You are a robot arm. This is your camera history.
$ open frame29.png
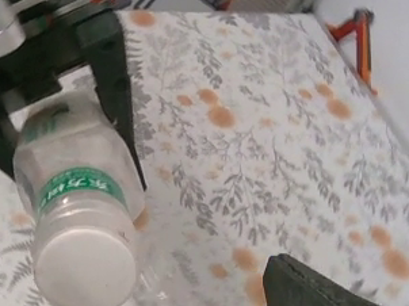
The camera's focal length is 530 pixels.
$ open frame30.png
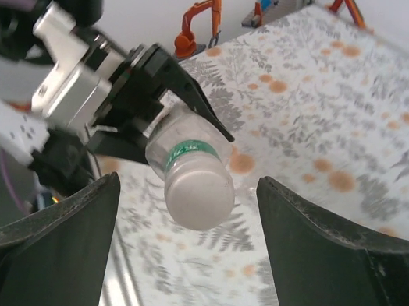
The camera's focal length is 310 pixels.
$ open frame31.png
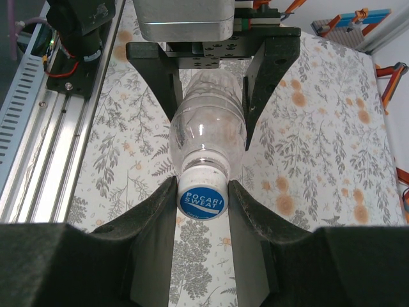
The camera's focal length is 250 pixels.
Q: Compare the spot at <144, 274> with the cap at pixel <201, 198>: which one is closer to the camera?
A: spot at <144, 274>
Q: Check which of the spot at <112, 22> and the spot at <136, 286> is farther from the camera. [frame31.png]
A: spot at <112, 22>
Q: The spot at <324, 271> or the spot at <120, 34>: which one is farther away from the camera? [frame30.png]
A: spot at <120, 34>
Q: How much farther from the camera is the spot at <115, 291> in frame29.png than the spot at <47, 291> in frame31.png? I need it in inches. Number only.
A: 6.2
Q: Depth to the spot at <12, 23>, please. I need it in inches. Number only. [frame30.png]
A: 9.3
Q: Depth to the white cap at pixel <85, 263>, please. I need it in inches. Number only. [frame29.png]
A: 7.2
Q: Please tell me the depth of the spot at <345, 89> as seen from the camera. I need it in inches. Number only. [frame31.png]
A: 26.4
